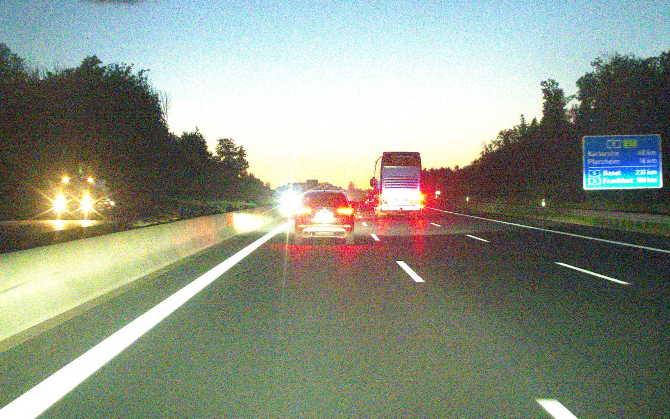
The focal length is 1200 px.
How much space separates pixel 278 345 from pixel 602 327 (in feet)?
14.0

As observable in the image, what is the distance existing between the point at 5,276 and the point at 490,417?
6.11m

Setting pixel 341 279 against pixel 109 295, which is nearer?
pixel 109 295

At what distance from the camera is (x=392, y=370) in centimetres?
1054

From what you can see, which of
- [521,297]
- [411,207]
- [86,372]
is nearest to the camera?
[86,372]

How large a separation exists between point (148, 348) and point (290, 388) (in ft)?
9.07

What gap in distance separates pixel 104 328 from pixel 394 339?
3.30 m

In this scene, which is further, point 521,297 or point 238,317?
point 521,297

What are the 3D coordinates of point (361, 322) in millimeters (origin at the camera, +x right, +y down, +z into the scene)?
(346, 1403, 14359)

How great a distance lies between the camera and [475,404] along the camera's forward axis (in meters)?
8.88

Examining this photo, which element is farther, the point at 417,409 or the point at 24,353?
the point at 24,353

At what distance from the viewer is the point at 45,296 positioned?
1392 centimetres

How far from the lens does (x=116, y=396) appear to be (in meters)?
9.05

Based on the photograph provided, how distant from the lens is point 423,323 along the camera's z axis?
47.7 feet

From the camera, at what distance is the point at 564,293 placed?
18902 mm

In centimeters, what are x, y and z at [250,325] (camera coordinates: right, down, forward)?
(-96, 139, 1385)

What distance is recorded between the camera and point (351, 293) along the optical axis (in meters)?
18.6

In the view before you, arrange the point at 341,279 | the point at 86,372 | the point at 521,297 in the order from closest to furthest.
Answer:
the point at 86,372 → the point at 521,297 → the point at 341,279

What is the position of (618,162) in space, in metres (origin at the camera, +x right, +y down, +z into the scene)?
(15.95, -2.36, 66.70)

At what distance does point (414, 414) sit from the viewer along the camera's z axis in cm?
840

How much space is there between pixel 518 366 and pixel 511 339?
74.8 inches

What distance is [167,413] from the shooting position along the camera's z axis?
840 centimetres

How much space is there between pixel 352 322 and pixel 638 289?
7231 mm
